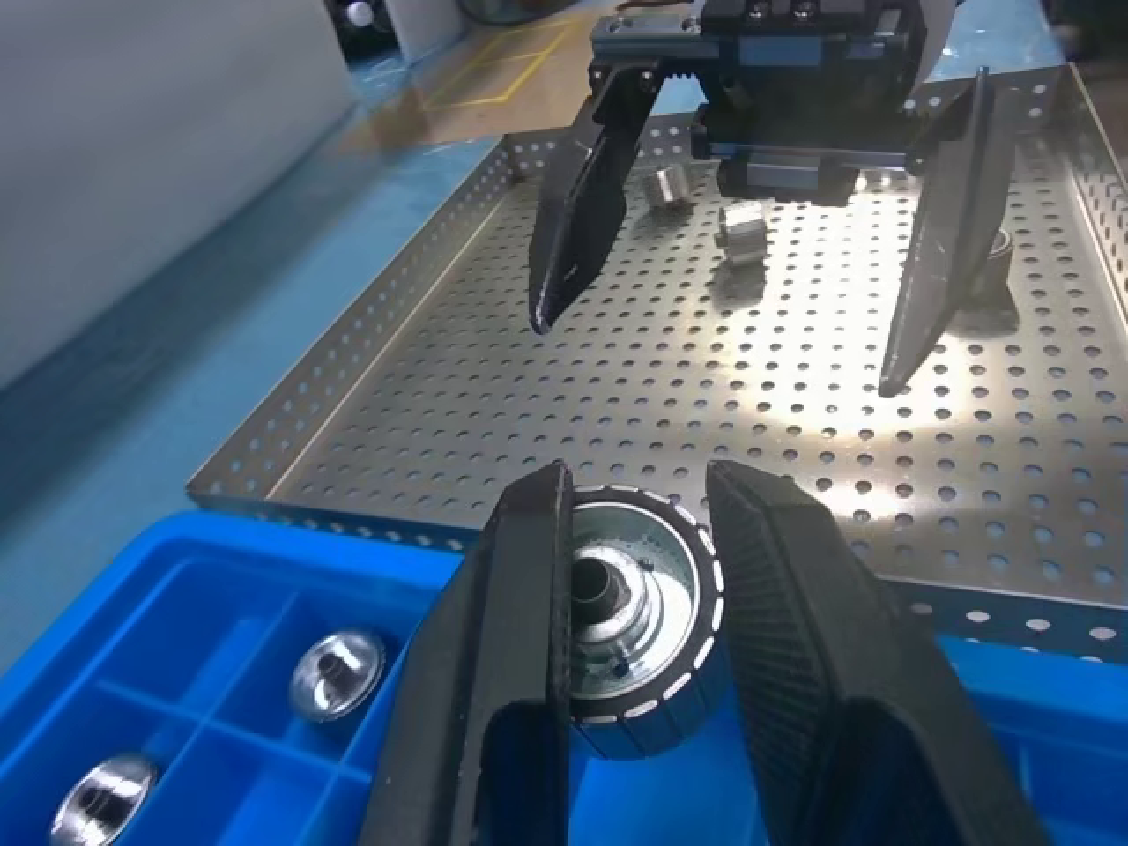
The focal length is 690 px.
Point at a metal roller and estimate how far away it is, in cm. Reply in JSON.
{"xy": [647, 586], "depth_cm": 9.4}
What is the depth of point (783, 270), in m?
0.398
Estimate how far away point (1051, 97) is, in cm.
43.4
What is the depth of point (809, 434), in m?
0.302
